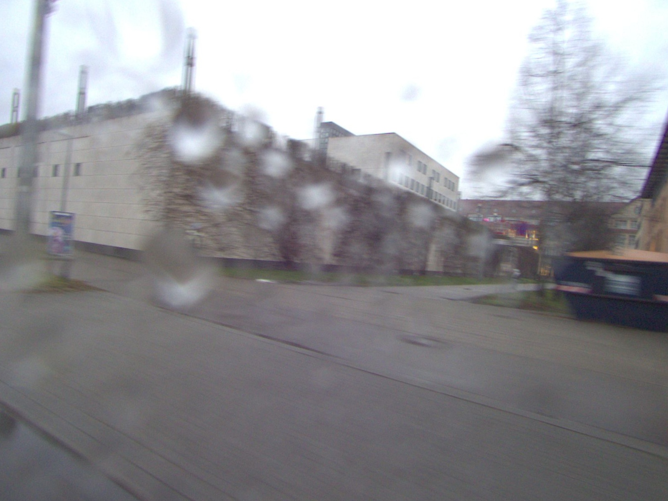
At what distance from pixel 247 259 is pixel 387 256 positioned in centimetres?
1481

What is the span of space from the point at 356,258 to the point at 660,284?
713 inches

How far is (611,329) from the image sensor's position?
35.8ft

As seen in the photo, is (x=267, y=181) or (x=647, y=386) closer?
(x=647, y=386)

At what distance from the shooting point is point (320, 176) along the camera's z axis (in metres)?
23.6

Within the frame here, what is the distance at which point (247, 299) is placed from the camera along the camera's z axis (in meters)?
9.25

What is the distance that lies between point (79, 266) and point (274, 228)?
31.7ft

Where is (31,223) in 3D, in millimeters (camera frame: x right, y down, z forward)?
(-6311, -548, 8478)

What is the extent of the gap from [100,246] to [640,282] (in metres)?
20.1

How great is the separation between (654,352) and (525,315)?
14.3 ft

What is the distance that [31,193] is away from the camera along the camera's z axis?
331 inches

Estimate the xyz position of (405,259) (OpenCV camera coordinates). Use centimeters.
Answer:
(594, 72, 3441)

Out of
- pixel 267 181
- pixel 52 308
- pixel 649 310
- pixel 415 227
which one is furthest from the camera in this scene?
pixel 415 227

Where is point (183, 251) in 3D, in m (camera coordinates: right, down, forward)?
(-4.88, 0.04, 13.31)

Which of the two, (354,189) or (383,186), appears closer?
(354,189)

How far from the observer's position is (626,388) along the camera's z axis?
5.04 meters

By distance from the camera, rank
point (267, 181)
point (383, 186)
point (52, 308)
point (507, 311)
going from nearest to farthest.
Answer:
point (52, 308) < point (507, 311) < point (267, 181) < point (383, 186)

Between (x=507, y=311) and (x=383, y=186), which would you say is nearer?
(x=507, y=311)

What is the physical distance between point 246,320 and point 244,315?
470 millimetres

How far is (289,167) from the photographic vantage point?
21418mm

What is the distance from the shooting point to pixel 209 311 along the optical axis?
24.0 feet

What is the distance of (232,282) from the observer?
476 inches

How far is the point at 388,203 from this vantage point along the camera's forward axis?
31130 millimetres
